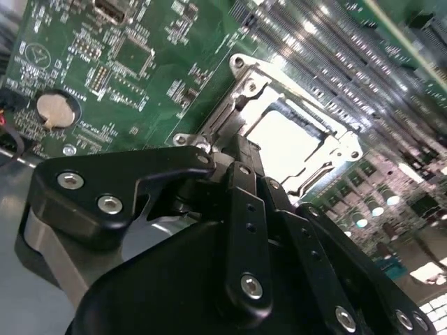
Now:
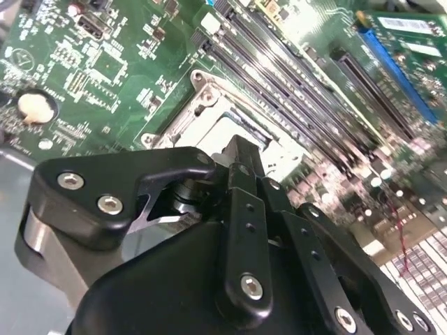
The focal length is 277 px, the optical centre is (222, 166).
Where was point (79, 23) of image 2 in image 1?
[98, 5]
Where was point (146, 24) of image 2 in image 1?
[175, 1]
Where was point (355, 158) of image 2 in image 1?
[432, 152]
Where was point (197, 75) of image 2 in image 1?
[237, 60]
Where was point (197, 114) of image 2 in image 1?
[238, 109]
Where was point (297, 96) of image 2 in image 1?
[360, 80]
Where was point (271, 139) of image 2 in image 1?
[327, 134]
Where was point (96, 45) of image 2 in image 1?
[117, 32]
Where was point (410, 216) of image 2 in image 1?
out of view
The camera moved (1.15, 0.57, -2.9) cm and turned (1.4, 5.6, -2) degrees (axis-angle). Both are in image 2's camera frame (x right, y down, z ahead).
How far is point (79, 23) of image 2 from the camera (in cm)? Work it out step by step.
Match in image 1: (98, 5)
Lens distortion: small
Without the rotation = (98, 5) rotated by (-1.4, -5.6, 2) degrees = (72, 1)
Parallax in y = 1 - 23 = -22 px
Pixels from centre = 1 - 166 = -165 px
Depth = (focal length * move down - pixels from centre * move ahead) / parallax = (277 * 0.57 - (-165) * (-2.9)) / (-22) = (157.89 - 478.5) / (-22) = -320.61 / (-22) = 14.6 cm
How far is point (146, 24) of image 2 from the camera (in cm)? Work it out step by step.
Match in image 1: (175, 1)
Lens distortion: small
Without the rotation = (175, 1) rotated by (-1.4, -5.6, 2) degrees = (153, 5)
Parallax in y = 5 - 24 = -19 px
Pixels from centre = 5 - 166 = -161 px
Depth = (focal length * move down - pixels from centre * move ahead) / parallax = (277 * 0.57 - (-161) * (-2.9)) / (-19) = (157.89 - 466.9) / (-19) = -309.01 / (-19) = 16.3 cm
